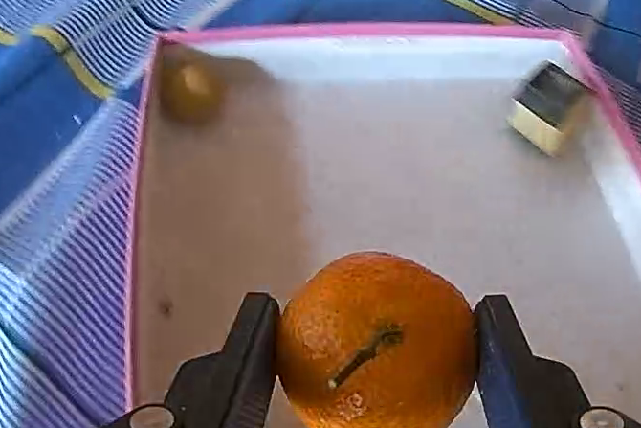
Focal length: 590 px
Prompt: If an object sitting exactly at the photo's centre swapped places with the small brownish fruit at pixel (191, 89), which way would that object move, right or left?
Response: left

Prompt: Which side of the frame, right or left, would you cut away to lose the small brownish fruit at pixel (191, 89) while keeping the small block at pixel (548, 107)?
Response: left

